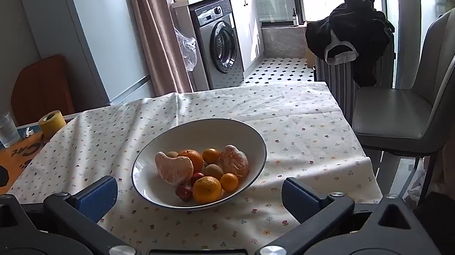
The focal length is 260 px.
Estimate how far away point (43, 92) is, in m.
1.176
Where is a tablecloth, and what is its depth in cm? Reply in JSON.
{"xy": [305, 123], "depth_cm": 44.8}
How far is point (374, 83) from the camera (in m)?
1.055
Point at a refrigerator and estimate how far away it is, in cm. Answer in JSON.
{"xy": [81, 21], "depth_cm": 101.9}
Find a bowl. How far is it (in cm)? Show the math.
Location: (254, 146)
Edge pixels: (132, 181), (266, 148)
Size in the image = √((266 − 132)² + (181 − 148)²) = 138 px
Real size ≈ 20.4 cm
Distance = focal length × real size / size in the image = 260 × 20.4 / 138 = 38.4 cm
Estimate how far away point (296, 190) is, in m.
0.111
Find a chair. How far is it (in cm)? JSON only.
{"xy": [411, 110], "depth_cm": 80.4}
